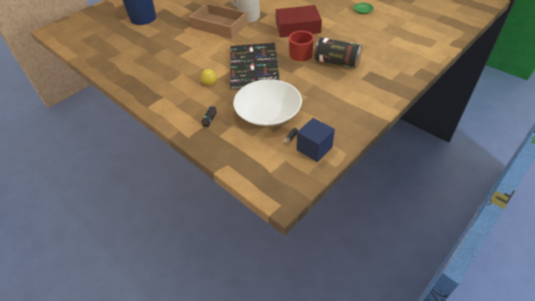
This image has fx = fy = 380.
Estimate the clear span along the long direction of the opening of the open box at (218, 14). 147 mm
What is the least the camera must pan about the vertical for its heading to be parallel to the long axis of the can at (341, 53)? 65 deg
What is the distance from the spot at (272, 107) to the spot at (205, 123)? 175 mm
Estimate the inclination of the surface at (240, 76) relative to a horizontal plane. 0 deg
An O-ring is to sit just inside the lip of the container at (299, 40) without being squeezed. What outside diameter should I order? 62 mm
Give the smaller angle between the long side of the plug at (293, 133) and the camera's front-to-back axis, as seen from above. 36 deg
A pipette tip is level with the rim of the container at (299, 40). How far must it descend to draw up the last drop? 53 mm
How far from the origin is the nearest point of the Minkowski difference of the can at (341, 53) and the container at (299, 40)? 13 mm
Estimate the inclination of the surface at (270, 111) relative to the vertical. 90 deg
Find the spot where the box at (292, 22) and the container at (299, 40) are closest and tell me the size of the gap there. 66 mm
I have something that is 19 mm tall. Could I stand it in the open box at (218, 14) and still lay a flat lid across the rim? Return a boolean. true
